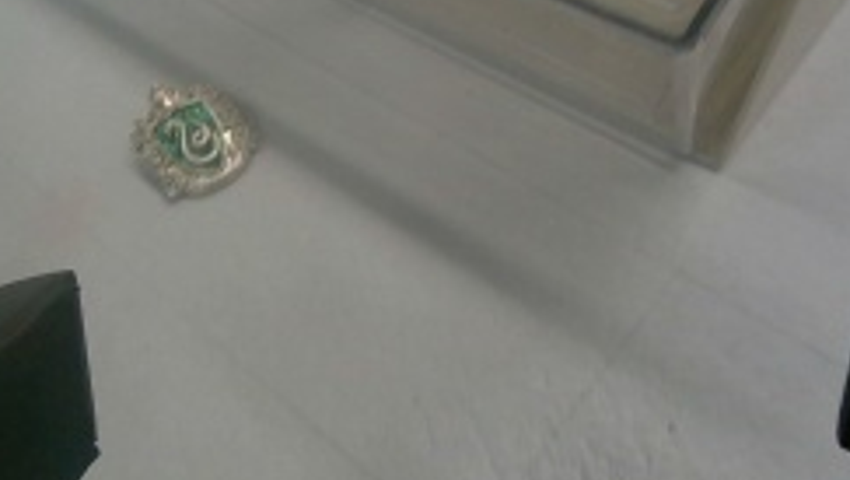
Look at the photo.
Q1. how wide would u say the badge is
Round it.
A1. Approximately 4 cm.

